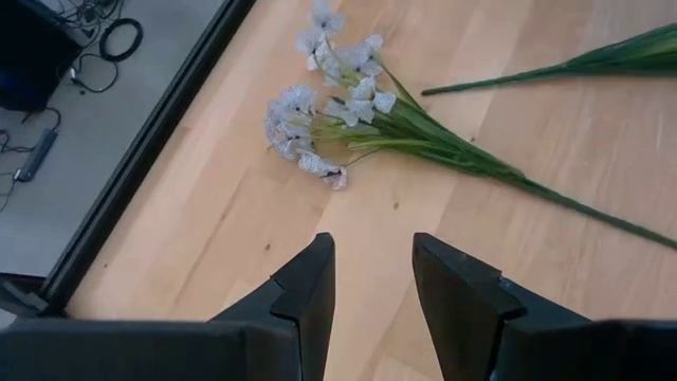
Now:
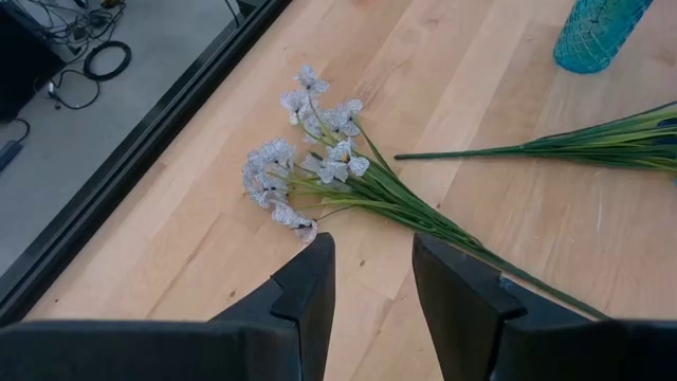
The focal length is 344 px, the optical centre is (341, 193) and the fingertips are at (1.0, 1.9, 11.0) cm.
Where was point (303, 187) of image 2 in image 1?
[327, 134]
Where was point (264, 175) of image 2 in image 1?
[287, 124]
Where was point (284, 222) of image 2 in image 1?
[311, 170]
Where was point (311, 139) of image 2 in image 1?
[331, 81]
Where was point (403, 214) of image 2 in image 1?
[435, 150]
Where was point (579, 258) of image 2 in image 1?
[635, 180]
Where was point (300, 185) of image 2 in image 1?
[325, 132]
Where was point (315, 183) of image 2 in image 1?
[340, 128]
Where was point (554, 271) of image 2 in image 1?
[607, 196]
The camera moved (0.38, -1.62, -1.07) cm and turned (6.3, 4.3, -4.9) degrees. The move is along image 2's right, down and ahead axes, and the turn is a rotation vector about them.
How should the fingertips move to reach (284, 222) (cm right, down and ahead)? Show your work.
In image 1: (311, 170)
Lens distortion: small
Corrected for the turn = (311, 170) rotated by (-6.3, -4.3, 4.9) degrees = (285, 204)
Shift in y = 204 - 222 = -18 px
Pixels from centre = 204 - 193 = 11 px
Depth = (focal length · move down - pixels from centre · move ahead) / shift = (344 · (-1.62) - 11 · (-1.07)) / (-18) = (-557.28 - (-11.77)) / (-18) = -545.51 / (-18) = 30.3 cm
Right of the camera = (x - centre x) · depth / focal length = (284 - 341) · 30.3 / 344 = -5.0 cm
Down from the camera = (y - centre y) · depth / focal length = (222 - 193) · 30.3 / 344 = 2.6 cm
Offset = (right, down, depth) - fingertips = (-5.0, 2.6, 30.3) - (1.0, 1.9, 11.0) = (-6.0, 0.7, 19.3) cm
If I closed now, would that point be between the fingertips? no
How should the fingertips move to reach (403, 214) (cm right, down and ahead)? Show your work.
In image 1: (435, 150)
Lens distortion: small
Corrected for the turn = (435, 150) rotated by (-6.3, -4.3, 4.9) degrees = (409, 195)
Shift in y = 195 - 214 = -19 px
Pixels from centre = 195 - 193 = 2 px
Depth = (focal length · move down - pixels from centre · move ahead) / shift = (344 · (-1.62) - 2 · (-1.07)) / (-19) = (-557.28 - (-2.14)) / (-19) = -555.14 / (-19) = 29.2 cm
Right of the camera = (x - centre x) · depth / focal length = (403 - 341) · 29.2 / 344 = 5.3 cm
Down from the camera = (y - centre y) · depth / focal length = (214 - 193) · 29.2 / 344 = 1.8 cm
Offset = (right, down, depth) - fingertips = (5.3, 1.8, 29.2) - (1.0, 1.9, 11.0) = (4.3, -0.1, 18.2) cm
If I closed now, would that point be between the fingertips? no
